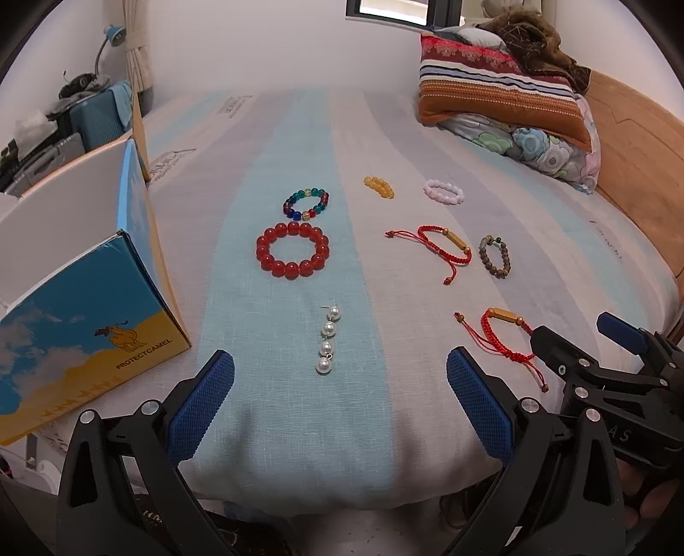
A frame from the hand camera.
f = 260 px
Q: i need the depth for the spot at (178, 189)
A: Roughly 34.0 centimeters
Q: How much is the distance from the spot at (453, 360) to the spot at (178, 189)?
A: Roughly 42.5 centimeters
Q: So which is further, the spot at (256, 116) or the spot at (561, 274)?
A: The spot at (256, 116)
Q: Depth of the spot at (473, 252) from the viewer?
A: Roughly 28.2 centimeters
